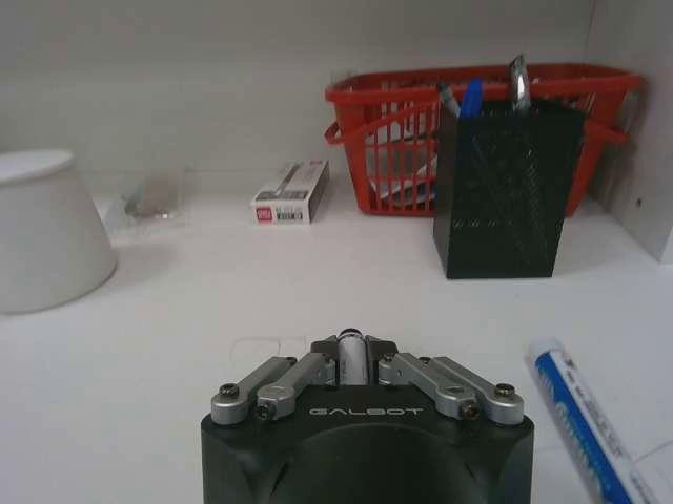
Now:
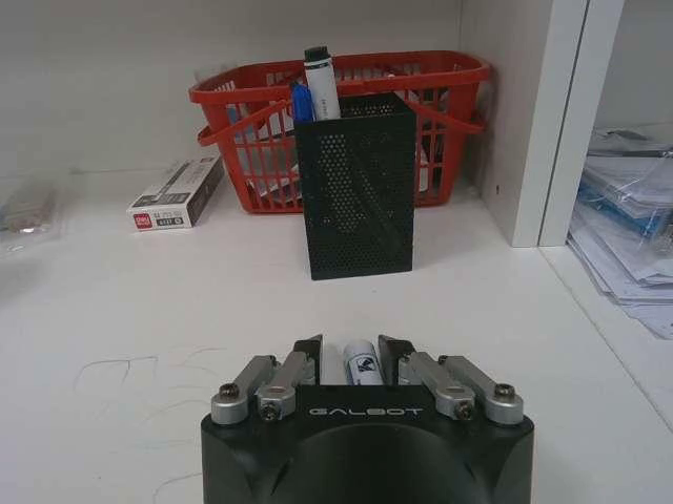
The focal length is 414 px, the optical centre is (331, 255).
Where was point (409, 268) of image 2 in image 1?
[549, 275]
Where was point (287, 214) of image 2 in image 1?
[405, 217]
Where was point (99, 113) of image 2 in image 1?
[217, 116]
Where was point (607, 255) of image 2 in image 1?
out of view
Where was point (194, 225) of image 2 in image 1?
[311, 221]
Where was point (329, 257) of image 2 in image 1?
[469, 258]
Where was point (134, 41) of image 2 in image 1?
[258, 49]
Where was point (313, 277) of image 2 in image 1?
[449, 277]
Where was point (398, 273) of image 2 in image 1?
[537, 279]
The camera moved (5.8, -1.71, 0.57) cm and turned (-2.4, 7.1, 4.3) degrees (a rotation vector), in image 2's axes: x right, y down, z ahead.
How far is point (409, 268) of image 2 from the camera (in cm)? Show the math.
Same point in image 1: (549, 275)
Lens distortion: small
Corrected for the turn = (549, 275) rotated by (2.4, -7.1, -4.3) degrees = (487, 243)
Parallax in x = 487 - 409 = 78 px
Pixels from centre = 487 - 331 = 156 px
Depth = (focal length × move right - pixels from centre × move ahead) / parallax = (414 × 5.8 - 156 × 0.57) / 78 = (2401.2 - 88.92) / 78 = 2312.28 / 78 = 29.6 cm
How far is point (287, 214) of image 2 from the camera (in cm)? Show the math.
Same point in image 1: (405, 217)
Lens distortion: small
Corrected for the turn = (405, 217) rotated by (2.4, -7.1, -4.3) degrees = (350, 197)
Parallax in x = 350 - 287 = 63 px
Pixels from centre = 350 - 331 = 19 px
Depth = (focal length × move right - pixels from centre × move ahead) / parallax = (414 × 5.8 - 19 × 0.57) / 63 = (2401.2 - 10.83) / 63 = 2390.37 / 63 = 37.9 cm
